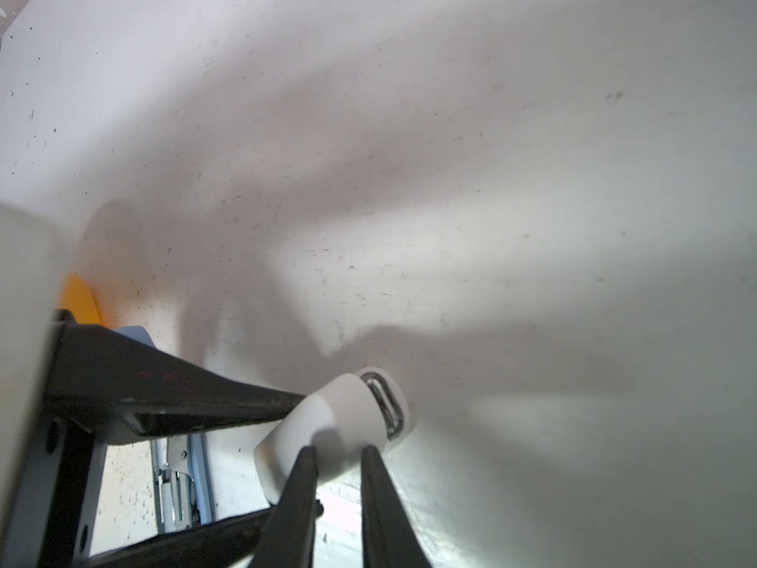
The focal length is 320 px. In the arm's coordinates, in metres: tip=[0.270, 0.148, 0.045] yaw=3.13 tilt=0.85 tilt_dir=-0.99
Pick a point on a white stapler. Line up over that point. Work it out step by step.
White stapler: pixel (341, 406)
Going straight down, the gripper lands at: (338, 459)
Error right in the image ≈ -0.001 m
Error up in the image ≈ 0.014 m
Image right, in the arm's axes = (cos(yaw), sin(yaw)) = (cos(3.13), sin(3.13)) = (-1.000, 0.012)
Image up, in the arm's axes = (-sin(yaw), cos(yaw)) = (-0.012, -1.000)
Move = error right × image right + error up × image up = -0.001 × (-1.000, 0.012) + 0.014 × (-0.012, -1.000) = (0.001, -0.014) m
Target = tip + move = (0.270, 0.148) + (0.001, -0.014) = (0.271, 0.134) m
Distance to move = √(0.001² + (-0.014)²) = 0.014 m
Lined up before moving (within 0.02 m)? 0.014 < 0.02, so yes
